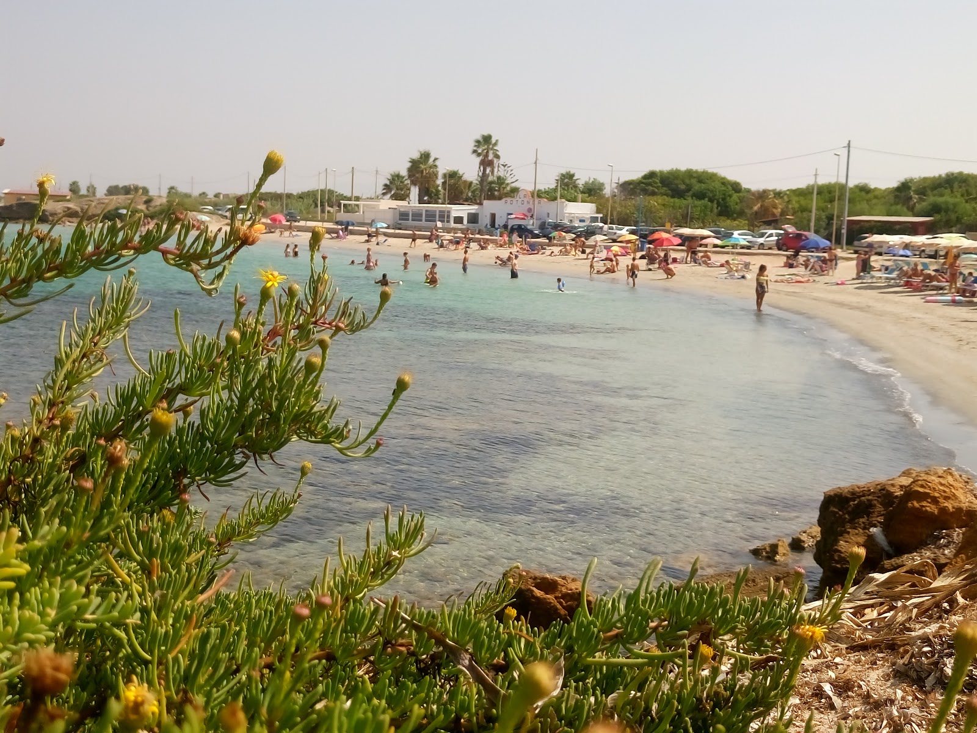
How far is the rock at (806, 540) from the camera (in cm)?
824.2
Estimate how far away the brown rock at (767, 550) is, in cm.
796.1
